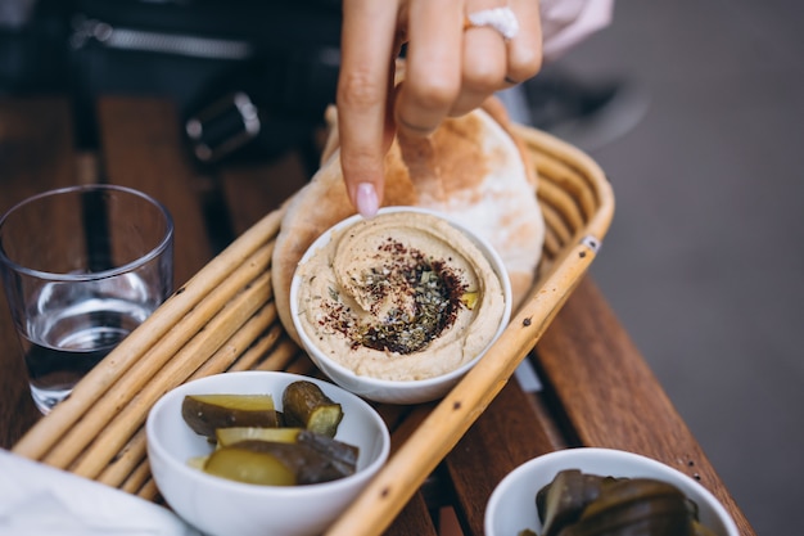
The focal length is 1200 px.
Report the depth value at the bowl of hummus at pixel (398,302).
0.612 metres
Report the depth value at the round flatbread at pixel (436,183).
0.679 metres
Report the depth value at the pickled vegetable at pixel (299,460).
0.523 metres
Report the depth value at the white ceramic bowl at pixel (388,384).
0.570 metres
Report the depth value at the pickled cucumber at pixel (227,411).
0.546 metres
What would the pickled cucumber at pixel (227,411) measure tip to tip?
0.043 metres
